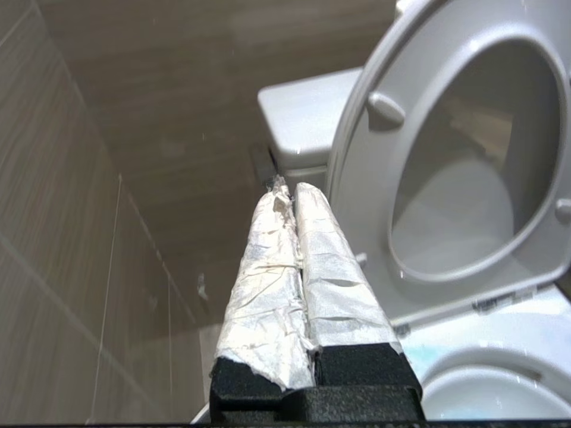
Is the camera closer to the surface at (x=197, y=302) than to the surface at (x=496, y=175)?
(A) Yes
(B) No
(B)
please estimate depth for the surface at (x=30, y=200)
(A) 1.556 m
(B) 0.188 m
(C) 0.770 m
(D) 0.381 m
(D)
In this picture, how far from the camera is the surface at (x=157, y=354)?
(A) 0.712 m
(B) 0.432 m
(A)
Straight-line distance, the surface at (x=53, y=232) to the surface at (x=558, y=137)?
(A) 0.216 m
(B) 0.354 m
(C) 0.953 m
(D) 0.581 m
(D)
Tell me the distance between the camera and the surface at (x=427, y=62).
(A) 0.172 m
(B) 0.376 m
(B)
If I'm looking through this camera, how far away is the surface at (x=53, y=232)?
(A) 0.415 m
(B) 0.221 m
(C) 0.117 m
(A)
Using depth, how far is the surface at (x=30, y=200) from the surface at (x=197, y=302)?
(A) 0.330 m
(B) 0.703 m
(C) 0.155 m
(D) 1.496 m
(B)
